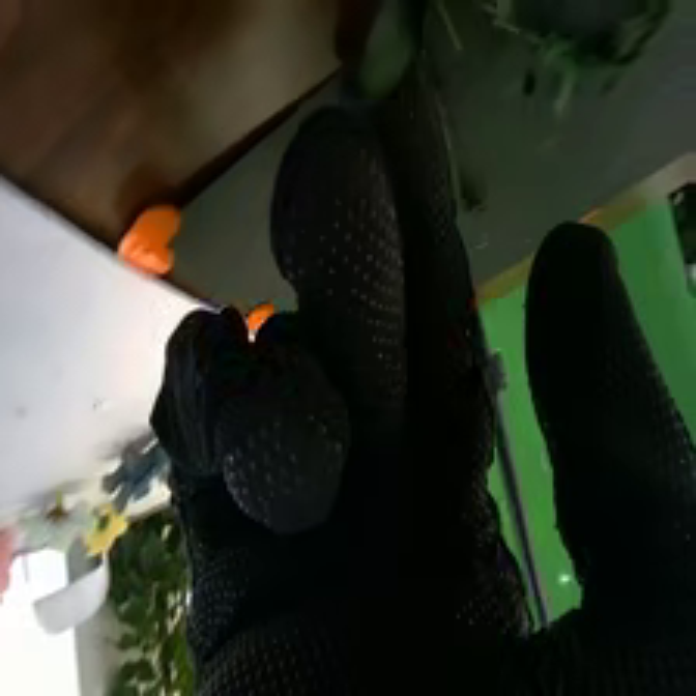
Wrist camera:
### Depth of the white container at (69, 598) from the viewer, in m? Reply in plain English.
I'd say 2.36 meters.

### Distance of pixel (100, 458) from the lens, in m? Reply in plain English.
0.24 meters.

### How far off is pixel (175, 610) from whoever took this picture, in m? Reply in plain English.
Estimated at 2.70 meters.

